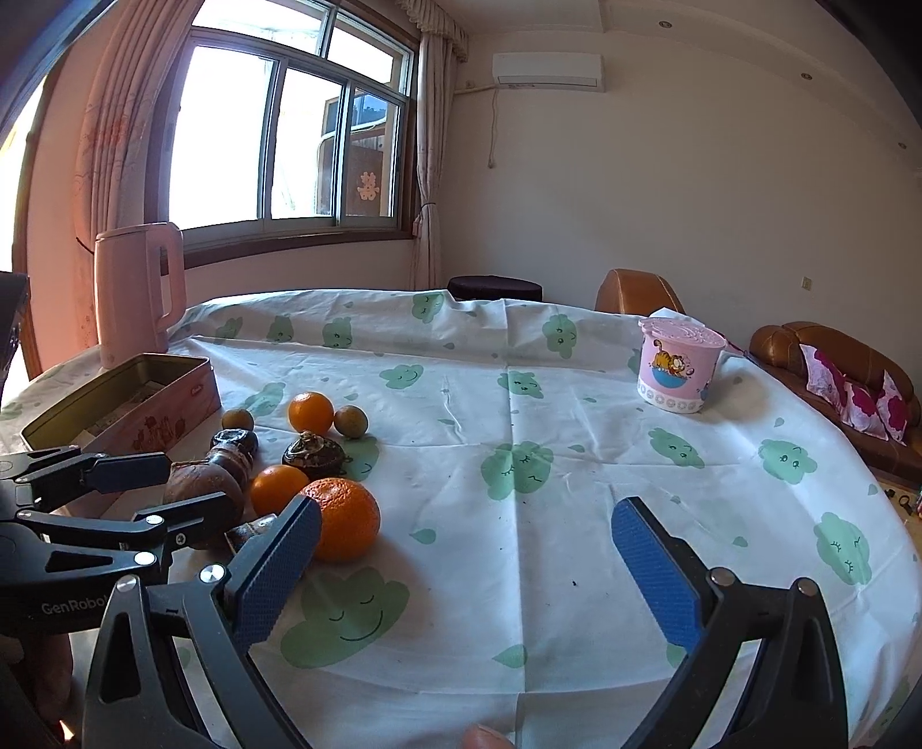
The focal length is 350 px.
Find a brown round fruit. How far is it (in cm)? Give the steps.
Pixel: (350, 419)
Edge pixels: (338, 409), (364, 434)
Size in pixels = sqrt((364 - 338)^2 + (434 - 409)^2) = 36 px
Physical size ≈ 2.7 cm
Distance = focal length * physical size / size in pixels = 350 * 2.7 / 36 = 26.3 cm
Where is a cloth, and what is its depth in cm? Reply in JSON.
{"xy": [501, 451], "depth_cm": 25.2}
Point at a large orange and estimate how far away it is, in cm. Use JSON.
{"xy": [350, 513], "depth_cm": 15.2}
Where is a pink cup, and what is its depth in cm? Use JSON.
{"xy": [680, 355], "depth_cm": 30.7}
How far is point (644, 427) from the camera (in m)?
0.305
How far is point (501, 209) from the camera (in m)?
2.276
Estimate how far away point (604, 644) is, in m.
0.119
